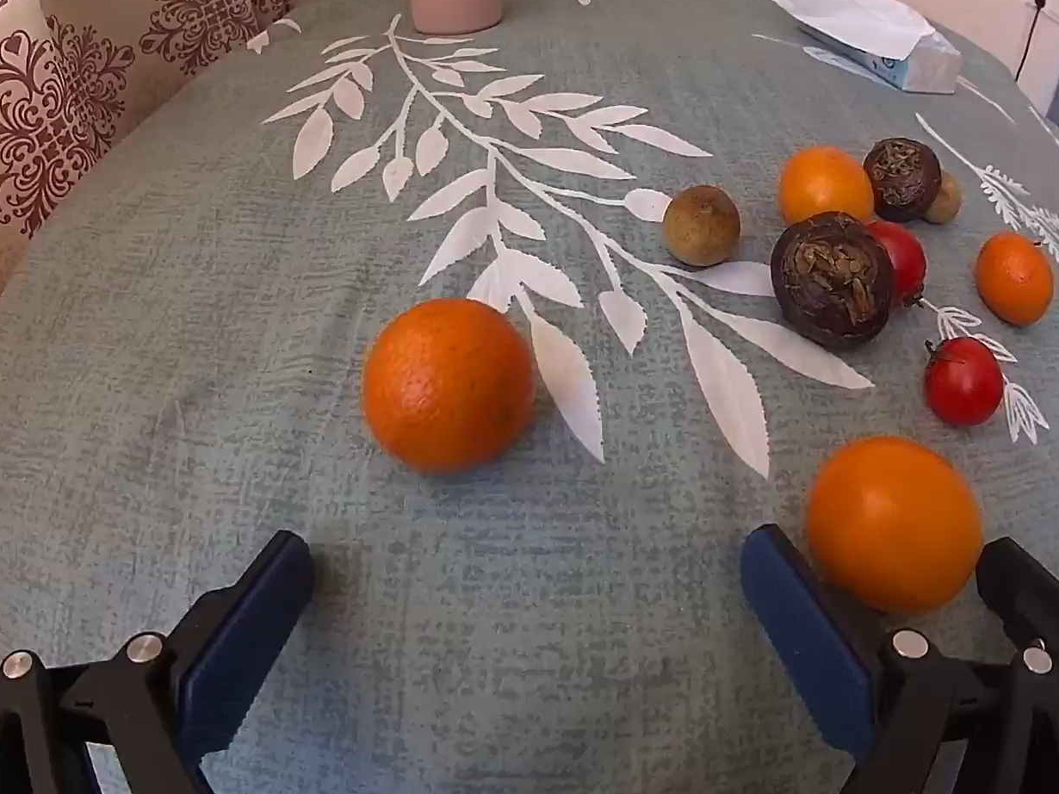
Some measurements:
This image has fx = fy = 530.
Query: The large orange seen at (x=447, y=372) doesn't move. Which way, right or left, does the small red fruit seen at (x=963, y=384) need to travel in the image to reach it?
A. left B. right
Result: A.
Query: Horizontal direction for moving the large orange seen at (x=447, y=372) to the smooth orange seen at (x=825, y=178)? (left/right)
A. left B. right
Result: B.
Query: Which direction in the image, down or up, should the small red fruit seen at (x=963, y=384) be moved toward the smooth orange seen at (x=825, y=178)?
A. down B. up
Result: B.
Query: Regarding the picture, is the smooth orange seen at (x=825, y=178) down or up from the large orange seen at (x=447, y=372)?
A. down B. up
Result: B.
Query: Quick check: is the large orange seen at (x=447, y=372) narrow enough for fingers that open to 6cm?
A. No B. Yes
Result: B.
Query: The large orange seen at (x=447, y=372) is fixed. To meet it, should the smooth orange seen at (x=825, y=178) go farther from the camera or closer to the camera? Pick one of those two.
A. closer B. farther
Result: A.
